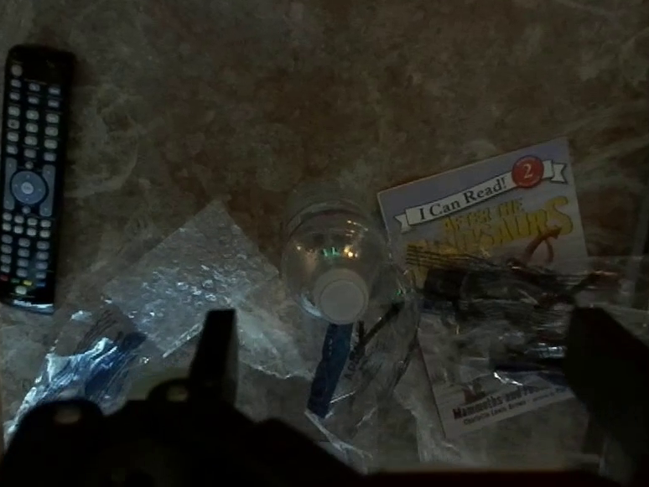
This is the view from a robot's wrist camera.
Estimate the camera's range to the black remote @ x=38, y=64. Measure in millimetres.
458 millimetres.
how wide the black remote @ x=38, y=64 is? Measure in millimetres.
48 millimetres.
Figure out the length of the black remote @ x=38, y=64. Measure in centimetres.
20.9 centimetres.
